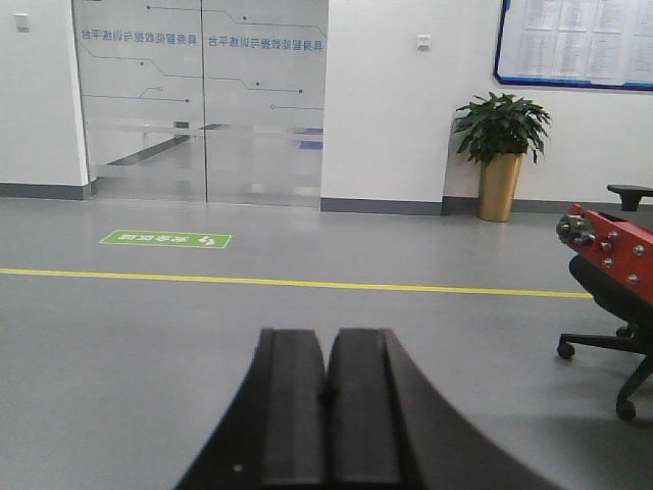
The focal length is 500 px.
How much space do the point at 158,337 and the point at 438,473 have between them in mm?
2081

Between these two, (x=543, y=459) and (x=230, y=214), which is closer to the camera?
(x=543, y=459)

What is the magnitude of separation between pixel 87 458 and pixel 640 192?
6.928ft

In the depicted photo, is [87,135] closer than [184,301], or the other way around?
[184,301]

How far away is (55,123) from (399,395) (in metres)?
4.309

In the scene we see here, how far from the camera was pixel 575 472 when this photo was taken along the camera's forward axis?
4.602ft

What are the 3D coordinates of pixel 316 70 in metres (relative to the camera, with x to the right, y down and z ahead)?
(-0.077, -1.177, 3.717)

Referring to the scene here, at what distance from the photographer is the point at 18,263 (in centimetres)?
266.2

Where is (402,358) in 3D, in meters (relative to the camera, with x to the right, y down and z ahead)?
(0.018, 0.030, 0.118)

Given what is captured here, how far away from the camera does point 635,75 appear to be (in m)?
3.862

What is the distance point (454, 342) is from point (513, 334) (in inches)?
11.23

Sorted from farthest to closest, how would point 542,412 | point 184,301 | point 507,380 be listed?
1. point 184,301
2. point 507,380
3. point 542,412

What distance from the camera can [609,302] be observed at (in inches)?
66.43

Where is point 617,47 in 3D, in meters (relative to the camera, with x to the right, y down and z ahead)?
(2.192, -1.382, 3.819)

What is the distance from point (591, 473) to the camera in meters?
1.401

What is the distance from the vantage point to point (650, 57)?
150.76 inches

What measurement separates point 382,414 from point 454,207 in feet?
13.478

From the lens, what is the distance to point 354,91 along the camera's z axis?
3.724m

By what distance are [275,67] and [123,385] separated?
2680 mm

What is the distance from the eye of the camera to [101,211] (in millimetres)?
3662

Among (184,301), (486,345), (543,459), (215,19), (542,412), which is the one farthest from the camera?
(215,19)

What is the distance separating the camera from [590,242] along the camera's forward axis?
1.055 metres
